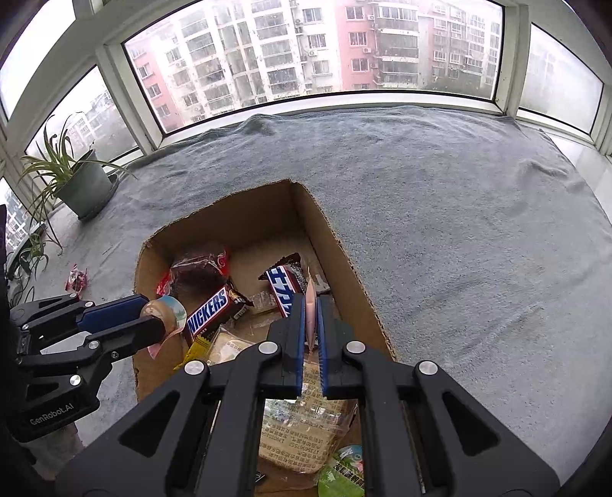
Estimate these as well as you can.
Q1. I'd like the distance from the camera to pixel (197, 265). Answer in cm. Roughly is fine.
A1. 20 cm

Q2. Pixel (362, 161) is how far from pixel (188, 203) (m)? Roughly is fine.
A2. 0.26 m

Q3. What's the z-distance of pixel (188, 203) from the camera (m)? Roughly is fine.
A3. 0.32 m

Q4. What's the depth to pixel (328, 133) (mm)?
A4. 366 mm

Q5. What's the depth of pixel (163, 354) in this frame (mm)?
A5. 159 mm

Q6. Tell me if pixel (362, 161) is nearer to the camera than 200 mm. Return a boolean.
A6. false

